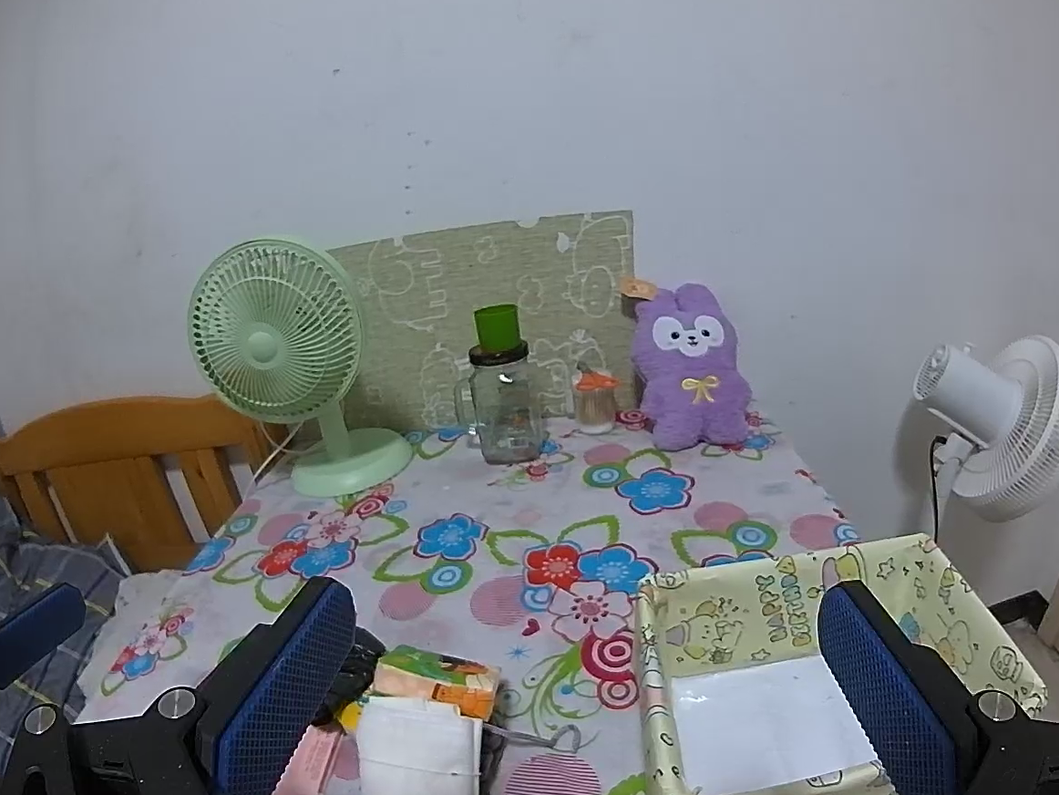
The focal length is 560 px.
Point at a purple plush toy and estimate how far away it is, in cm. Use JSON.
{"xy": [683, 348], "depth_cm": 67.9}
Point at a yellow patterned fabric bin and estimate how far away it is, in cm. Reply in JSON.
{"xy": [744, 612], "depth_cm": 32.1}
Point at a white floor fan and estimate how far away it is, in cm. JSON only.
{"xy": [1017, 414], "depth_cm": 62.1}
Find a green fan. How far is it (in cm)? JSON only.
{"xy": [272, 307], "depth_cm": 51.4}
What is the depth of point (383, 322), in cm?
75.6
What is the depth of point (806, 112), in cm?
65.9
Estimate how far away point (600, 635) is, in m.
0.407
